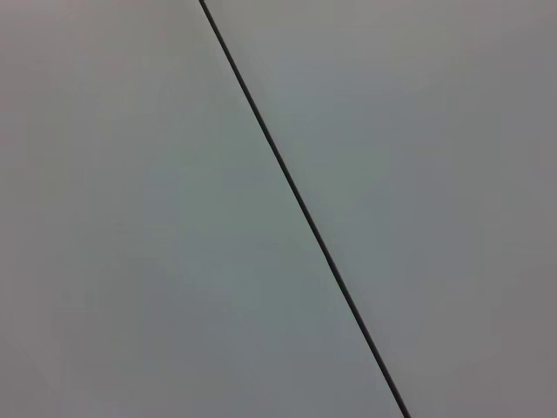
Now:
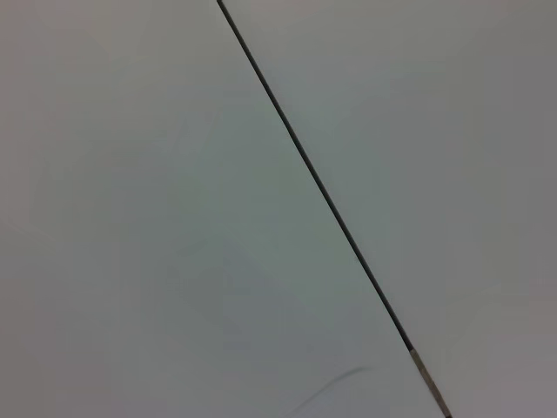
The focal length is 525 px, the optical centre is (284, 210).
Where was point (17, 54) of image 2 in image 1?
[41, 167]
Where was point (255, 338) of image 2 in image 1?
out of view
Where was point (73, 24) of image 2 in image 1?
[104, 138]
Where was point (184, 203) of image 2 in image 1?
[206, 342]
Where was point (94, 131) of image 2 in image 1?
[113, 254]
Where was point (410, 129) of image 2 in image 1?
[469, 270]
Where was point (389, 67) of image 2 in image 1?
[445, 199]
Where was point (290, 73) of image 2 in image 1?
[333, 200]
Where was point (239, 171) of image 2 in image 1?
[271, 307]
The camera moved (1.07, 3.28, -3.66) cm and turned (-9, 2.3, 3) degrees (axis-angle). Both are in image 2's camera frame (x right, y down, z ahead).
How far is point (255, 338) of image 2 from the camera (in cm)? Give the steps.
Match in image 1: out of view, so can't triangulate
Depth ≈ 31.7 cm
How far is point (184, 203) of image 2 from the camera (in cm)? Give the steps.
Match in image 1: (206, 342)
Lens distortion: small
With the camera's turn undone = (206, 342) rotated by (9, -2.3, -3) degrees = (191, 262)
Shift in y = 262 − 203 = 59 px
Pixels from centre = 262 − 210 = 52 px
Depth = (focal length × move down − pixels from centre × move ahead) / shift = (525 × 3.28 − 52 × (-3.66)) / 59 = (1722 − (-190.32)) / 59 = 1912.32 / 59 = 32.4 cm
